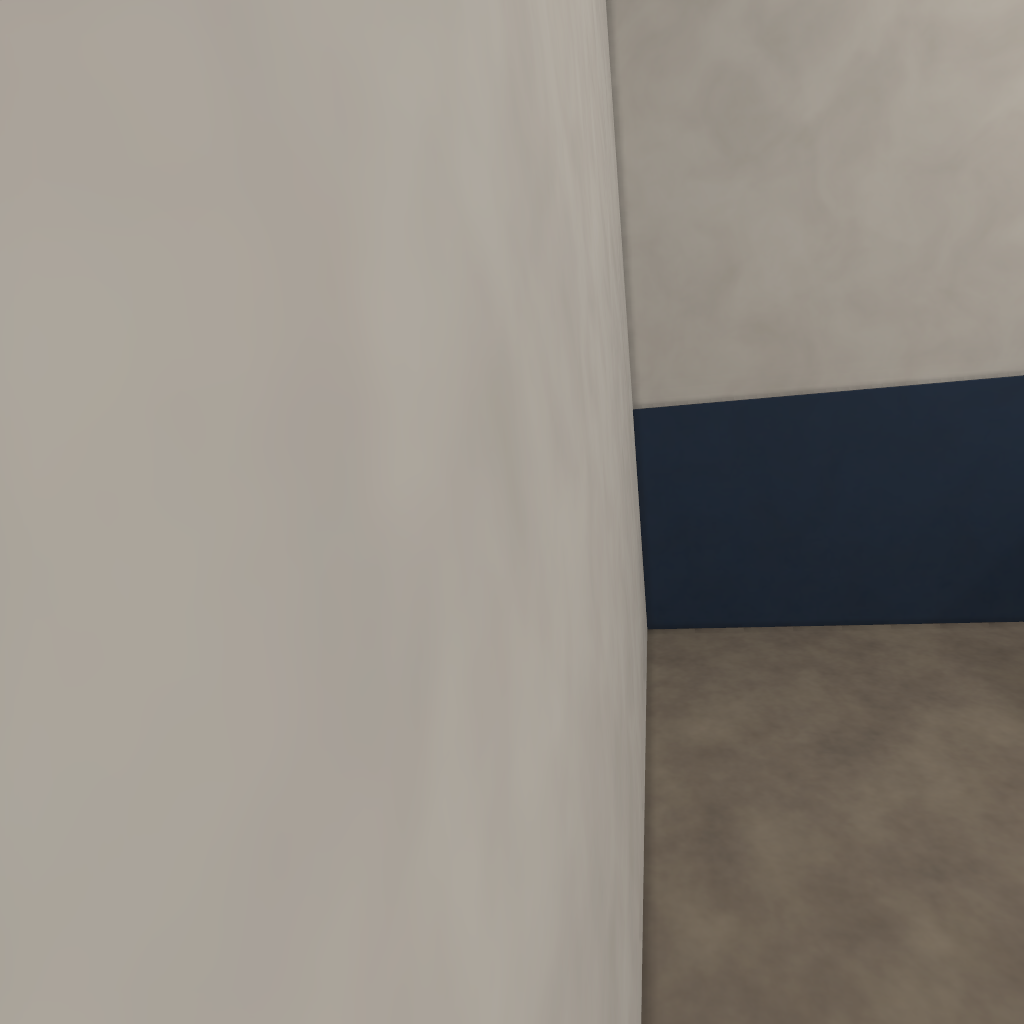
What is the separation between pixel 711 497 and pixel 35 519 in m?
3.734

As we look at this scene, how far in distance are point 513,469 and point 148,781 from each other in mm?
455

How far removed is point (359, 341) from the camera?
0.987ft

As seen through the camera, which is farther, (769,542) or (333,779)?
(769,542)

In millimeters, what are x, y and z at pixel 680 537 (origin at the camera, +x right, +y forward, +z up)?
(917, 3777, -139)

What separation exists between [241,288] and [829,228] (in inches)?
145.24

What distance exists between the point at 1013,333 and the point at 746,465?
132.8 centimetres

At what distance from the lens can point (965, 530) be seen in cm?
348.9

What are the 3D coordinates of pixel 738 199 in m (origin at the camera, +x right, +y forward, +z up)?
(1.088, 3.333, 1.501)

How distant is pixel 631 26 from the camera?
3235mm

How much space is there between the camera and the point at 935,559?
3.552 metres

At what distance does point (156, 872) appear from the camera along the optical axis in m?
0.167

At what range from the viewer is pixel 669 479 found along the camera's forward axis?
370.8 cm

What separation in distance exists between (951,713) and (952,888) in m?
1.022

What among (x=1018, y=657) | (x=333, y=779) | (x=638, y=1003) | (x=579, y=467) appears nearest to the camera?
(x=333, y=779)

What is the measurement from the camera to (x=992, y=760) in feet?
8.314

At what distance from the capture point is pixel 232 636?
0.202 metres

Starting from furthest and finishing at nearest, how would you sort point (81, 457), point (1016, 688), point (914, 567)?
point (914, 567) → point (1016, 688) → point (81, 457)

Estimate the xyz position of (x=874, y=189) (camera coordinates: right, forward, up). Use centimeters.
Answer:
(168.0, 321.6, 149.5)

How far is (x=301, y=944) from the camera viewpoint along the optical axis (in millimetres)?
228

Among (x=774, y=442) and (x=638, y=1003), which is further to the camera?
(x=774, y=442)

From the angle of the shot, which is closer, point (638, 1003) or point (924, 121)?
point (638, 1003)

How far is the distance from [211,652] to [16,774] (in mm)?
61
